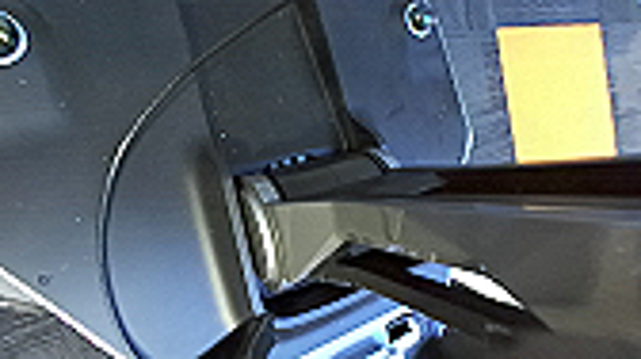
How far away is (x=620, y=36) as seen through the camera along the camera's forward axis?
1336mm

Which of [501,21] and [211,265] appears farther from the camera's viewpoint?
[501,21]

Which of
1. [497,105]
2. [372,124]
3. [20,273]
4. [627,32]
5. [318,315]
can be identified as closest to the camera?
[20,273]

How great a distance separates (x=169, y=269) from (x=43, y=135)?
0.178 metres

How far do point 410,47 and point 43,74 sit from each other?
48.5 centimetres

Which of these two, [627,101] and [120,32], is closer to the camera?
[120,32]

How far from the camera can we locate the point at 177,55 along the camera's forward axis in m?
0.395

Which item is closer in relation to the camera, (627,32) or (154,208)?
(154,208)

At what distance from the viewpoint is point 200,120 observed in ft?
1.297

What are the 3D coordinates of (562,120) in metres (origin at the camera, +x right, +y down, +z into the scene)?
(0.865, -0.241, 1.191)

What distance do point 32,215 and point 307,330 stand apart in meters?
0.307

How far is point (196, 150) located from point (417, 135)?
1.082 ft

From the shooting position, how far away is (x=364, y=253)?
0.278 meters

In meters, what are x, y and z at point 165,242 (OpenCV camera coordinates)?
(-0.158, 0.056, 0.360)

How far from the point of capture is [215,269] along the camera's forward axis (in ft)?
1.212

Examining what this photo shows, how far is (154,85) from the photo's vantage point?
380 millimetres

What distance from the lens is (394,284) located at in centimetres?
22.9

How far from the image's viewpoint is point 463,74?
1008 millimetres

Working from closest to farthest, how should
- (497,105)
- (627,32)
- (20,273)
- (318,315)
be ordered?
(20,273) → (318,315) → (497,105) → (627,32)

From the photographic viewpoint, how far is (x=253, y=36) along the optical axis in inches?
18.99

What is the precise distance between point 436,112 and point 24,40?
0.530 metres

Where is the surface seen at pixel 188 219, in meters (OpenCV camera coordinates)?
(-0.138, 0.033, 0.371)

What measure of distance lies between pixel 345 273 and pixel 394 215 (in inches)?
3.38
